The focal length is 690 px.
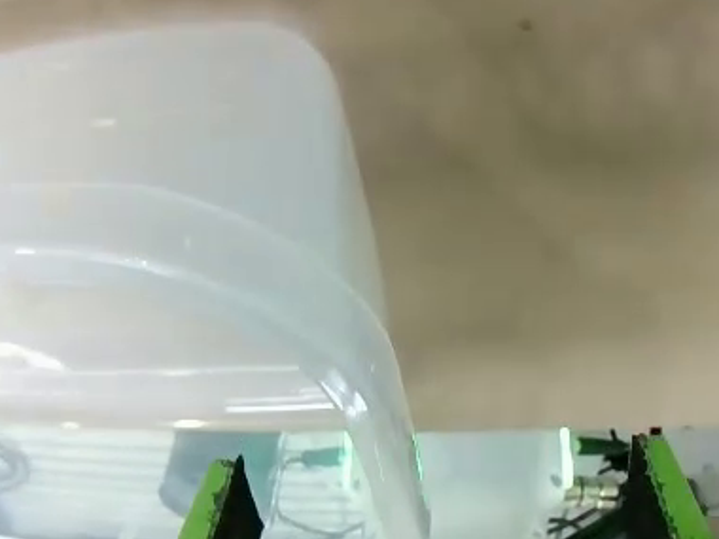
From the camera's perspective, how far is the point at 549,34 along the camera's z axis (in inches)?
6.04

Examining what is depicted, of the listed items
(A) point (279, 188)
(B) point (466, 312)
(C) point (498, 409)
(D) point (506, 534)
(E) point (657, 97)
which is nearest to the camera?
(E) point (657, 97)

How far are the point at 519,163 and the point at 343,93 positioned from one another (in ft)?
0.167

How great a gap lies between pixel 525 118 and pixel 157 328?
0.477 feet

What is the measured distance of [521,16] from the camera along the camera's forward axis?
15.1 centimetres

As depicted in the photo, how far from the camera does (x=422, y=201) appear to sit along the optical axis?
0.194 metres

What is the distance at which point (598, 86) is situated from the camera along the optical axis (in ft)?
0.530

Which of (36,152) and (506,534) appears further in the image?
(506,534)

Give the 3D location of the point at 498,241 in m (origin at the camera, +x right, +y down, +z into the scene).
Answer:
(0.041, -0.009, 0.202)

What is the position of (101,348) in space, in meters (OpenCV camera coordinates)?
(-0.100, 0.029, 0.251)

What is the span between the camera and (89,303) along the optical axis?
23.3cm

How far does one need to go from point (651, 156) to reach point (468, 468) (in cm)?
24.7

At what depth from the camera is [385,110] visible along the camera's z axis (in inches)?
6.83

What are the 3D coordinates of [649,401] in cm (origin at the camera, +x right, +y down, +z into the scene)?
(11.5, 5.2, 25.4)

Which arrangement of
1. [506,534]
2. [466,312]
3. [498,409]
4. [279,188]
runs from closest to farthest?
[279,188], [466,312], [498,409], [506,534]

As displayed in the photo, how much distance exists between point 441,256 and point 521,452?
0.220m

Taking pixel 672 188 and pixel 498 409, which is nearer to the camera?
pixel 672 188

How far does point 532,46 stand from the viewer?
0.156 metres

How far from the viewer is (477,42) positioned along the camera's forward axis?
15.7 cm

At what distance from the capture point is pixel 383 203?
7.68 inches

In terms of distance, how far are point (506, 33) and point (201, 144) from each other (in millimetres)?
84

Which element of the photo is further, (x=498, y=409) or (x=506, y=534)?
(x=506, y=534)

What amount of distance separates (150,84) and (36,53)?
3.4 centimetres
